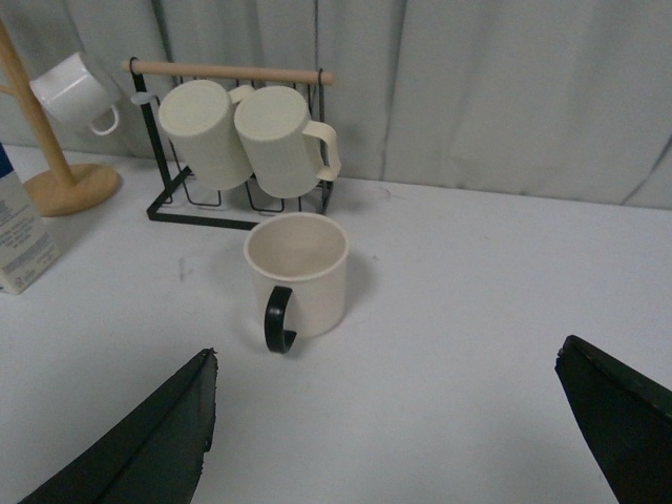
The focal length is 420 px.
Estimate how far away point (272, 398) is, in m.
0.349
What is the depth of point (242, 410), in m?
0.341
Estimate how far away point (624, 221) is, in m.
0.554
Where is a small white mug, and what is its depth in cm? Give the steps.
Position in the image: (76, 91)
Edge pixels: (58, 64), (104, 135)
Size in the image = sqrt((104 - 58)^2 + (135 - 64)^2) = 85 px
Actual size ≈ 10.5 cm
Depth = focal length * actual size / size in the image = 420 * 10.5 / 85 = 51.9 cm
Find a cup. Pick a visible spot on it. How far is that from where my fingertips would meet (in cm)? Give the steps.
Where the fingertips would meet: at (369, 350), depth ≈ 10.0 cm
Cup: at (295, 251), depth ≈ 43.3 cm
Forward = object depth - fingertip depth = 43.3 - 10.0 = 33.3 cm
Right of the fingertips ≈ -5.0 cm
Down from the fingertips ≈ -2.8 cm
Distance = sqrt(forward^2 + right^2 + down^2) = sqrt(33.3^2 + (-5.0)^2 + (-2.8)^2) = 33.8 cm
